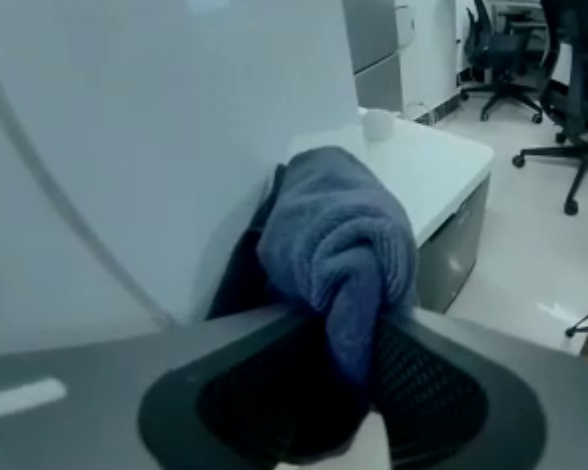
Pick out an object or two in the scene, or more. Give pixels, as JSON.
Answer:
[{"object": "cloth", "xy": [341, 222]}]

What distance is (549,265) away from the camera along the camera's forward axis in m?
0.890

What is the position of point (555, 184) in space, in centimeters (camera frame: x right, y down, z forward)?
(122.4, -17.6, 108.6)

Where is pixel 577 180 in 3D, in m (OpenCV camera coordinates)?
(1.224, -0.169, 0.950)

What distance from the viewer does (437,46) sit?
139.3 centimetres

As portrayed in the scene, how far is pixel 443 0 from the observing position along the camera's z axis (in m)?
1.237

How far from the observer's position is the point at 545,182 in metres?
1.115

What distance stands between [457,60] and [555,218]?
4.192 feet

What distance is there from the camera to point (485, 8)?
3.802 ft

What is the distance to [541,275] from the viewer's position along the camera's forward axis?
2.907ft

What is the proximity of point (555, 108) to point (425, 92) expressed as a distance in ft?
2.671

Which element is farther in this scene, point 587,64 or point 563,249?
point 563,249

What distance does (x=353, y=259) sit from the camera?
3.66 inches

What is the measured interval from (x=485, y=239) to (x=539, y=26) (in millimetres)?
1252

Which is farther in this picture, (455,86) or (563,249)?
(455,86)

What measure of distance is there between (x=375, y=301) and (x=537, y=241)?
126.3 cm

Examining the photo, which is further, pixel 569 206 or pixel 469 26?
pixel 469 26

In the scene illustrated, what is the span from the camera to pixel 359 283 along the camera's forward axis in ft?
0.304
